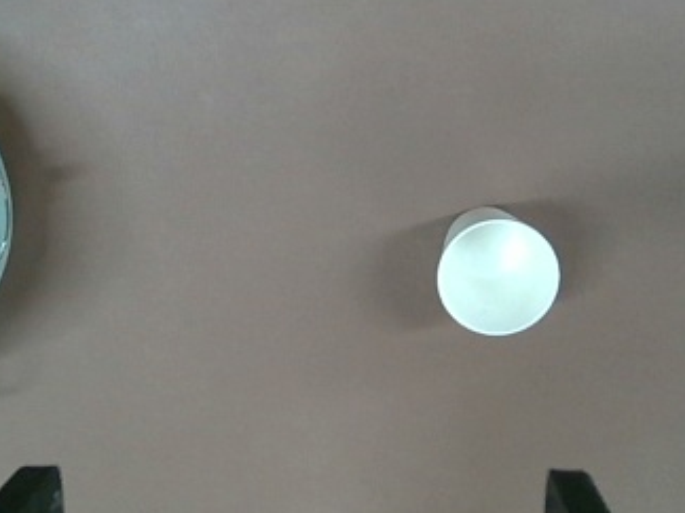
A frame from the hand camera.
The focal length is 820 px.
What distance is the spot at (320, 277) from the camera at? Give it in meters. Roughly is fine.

It's about 0.62 meters away.

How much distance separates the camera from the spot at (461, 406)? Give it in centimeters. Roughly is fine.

Around 64 centimeters.

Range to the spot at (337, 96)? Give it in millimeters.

Around 579 millimeters.

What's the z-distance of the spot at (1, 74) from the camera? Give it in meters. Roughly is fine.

The camera is 0.59 meters from the spot at (1, 74).

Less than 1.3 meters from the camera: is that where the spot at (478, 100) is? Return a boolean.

true

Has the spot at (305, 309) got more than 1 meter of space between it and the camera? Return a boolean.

false

